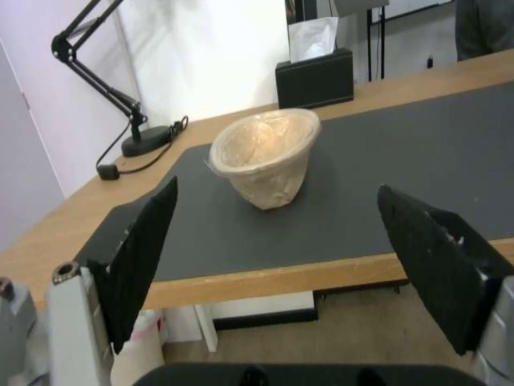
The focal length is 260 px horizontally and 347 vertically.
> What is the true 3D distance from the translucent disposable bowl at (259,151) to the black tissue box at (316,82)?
Roughly 13.4 inches in a straight line.
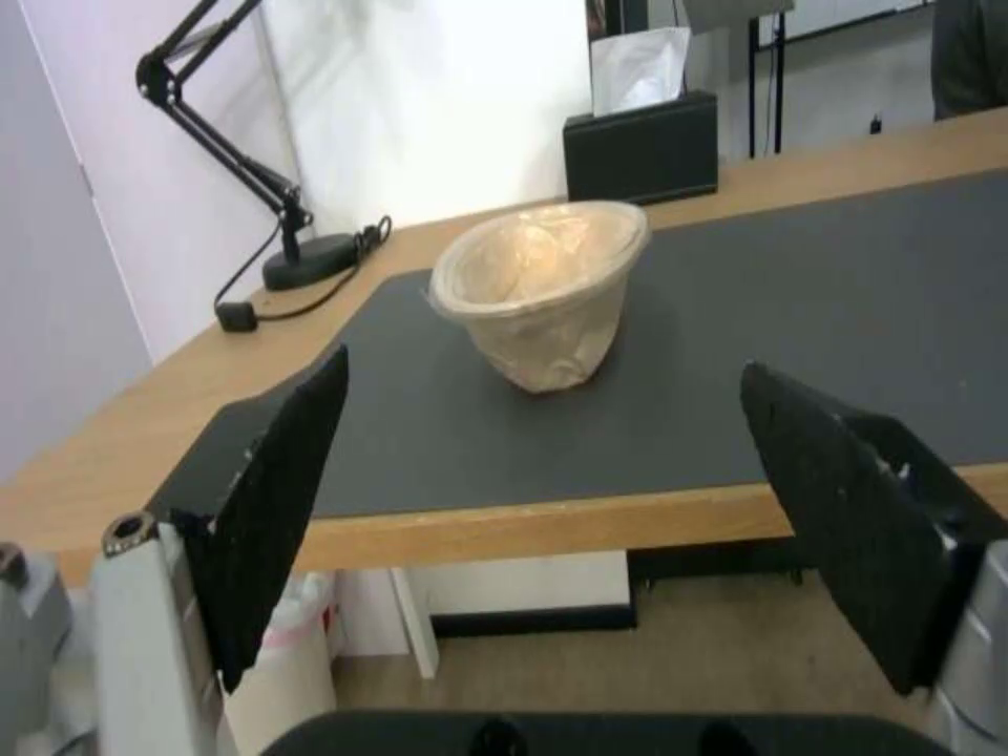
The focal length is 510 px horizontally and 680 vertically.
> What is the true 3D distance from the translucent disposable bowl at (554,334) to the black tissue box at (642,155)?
Roughly 17.6 inches in a straight line.
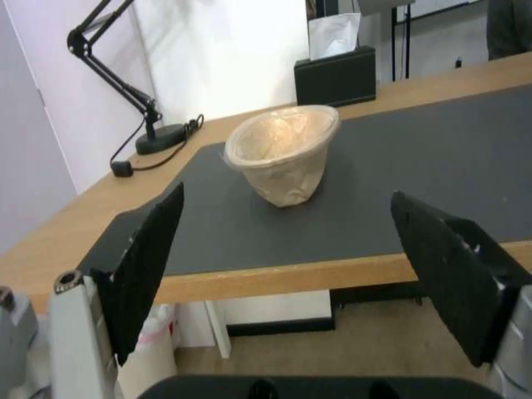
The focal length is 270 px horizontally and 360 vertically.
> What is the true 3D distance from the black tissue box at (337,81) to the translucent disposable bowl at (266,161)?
Roughly 18.6 inches in a straight line.
